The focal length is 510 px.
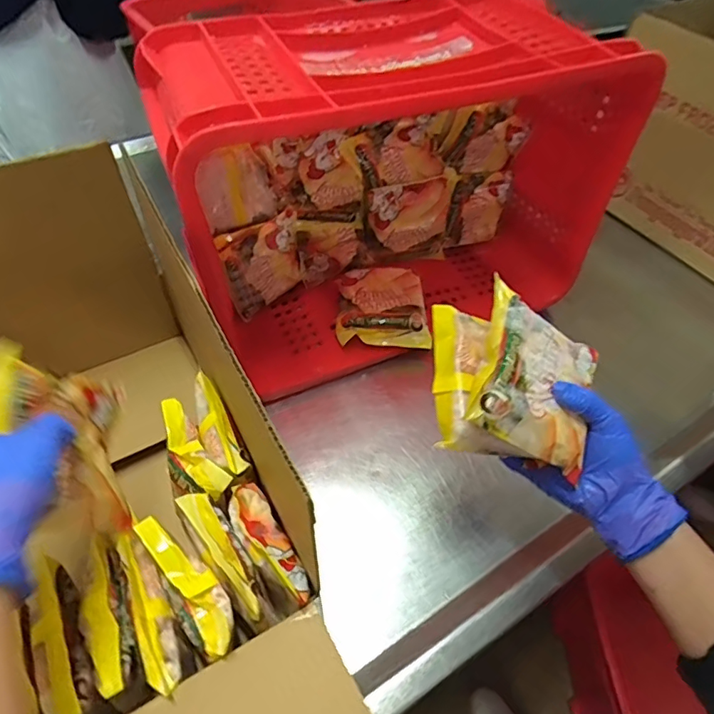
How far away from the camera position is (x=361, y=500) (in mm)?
589

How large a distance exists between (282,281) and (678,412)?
2.084 ft

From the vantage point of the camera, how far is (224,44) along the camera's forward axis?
1.805 feet

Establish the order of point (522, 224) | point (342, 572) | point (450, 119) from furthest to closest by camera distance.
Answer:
1. point (522, 224)
2. point (450, 119)
3. point (342, 572)

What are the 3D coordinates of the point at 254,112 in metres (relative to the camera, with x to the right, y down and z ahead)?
(-0.084, -0.200, 0.416)

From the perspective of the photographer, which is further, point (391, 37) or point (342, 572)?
point (391, 37)

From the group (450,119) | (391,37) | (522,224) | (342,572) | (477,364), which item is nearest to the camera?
(477,364)

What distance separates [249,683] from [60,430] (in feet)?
0.742

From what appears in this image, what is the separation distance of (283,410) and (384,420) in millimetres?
129

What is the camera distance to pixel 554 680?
1.164 m

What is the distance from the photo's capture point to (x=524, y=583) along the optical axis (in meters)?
0.514

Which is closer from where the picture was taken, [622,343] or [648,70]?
[648,70]

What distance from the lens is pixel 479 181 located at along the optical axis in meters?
0.762

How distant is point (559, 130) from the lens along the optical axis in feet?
2.183

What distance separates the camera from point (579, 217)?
0.691 meters

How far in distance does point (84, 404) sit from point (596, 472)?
1.365 feet

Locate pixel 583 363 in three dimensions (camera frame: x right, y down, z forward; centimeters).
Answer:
(19.8, 0.6, 44.4)

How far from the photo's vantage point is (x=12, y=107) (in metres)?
0.975

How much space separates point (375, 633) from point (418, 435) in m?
0.227

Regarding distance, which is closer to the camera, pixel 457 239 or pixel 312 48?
pixel 312 48

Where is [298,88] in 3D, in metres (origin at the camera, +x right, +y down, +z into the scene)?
(-0.055, -0.255, 0.484)

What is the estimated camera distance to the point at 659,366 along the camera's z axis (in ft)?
2.531

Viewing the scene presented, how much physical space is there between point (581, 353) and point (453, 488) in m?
0.233
